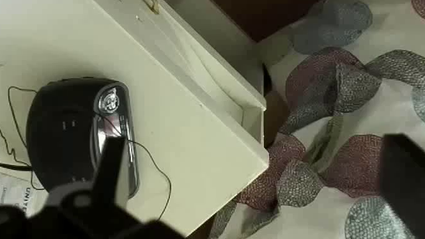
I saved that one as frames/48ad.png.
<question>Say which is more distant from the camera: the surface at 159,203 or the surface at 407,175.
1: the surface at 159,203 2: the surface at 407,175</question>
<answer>1: the surface at 159,203</answer>
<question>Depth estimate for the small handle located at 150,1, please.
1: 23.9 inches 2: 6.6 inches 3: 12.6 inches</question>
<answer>1: 23.9 inches</answer>
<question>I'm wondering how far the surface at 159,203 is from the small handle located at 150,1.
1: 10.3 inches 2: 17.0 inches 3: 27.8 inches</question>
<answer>1: 10.3 inches</answer>
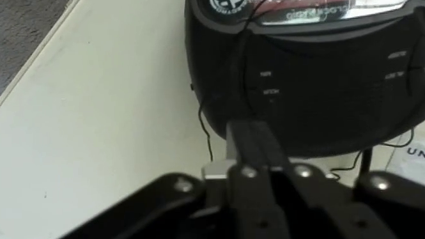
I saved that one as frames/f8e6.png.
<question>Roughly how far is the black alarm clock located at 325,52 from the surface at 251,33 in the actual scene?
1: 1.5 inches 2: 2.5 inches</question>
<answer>1: 1.5 inches</answer>
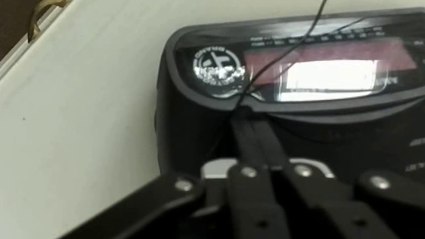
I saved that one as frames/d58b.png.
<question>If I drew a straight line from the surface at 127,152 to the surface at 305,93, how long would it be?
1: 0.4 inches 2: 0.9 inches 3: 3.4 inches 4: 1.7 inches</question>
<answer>3: 3.4 inches</answer>
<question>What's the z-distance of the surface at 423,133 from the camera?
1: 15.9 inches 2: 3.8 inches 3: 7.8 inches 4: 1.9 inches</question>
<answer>3: 7.8 inches</answer>
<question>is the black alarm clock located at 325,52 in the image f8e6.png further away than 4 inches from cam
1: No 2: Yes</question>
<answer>2: Yes</answer>
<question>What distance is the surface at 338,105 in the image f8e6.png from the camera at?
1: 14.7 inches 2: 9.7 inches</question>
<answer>2: 9.7 inches</answer>
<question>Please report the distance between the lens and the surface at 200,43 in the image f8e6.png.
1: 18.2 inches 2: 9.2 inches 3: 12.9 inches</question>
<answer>2: 9.2 inches</answer>
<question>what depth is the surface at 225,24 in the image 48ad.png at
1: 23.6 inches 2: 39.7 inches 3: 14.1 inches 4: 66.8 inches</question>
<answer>2: 39.7 inches</answer>
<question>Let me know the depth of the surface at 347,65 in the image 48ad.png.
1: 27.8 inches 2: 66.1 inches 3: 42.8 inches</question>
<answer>1: 27.8 inches</answer>
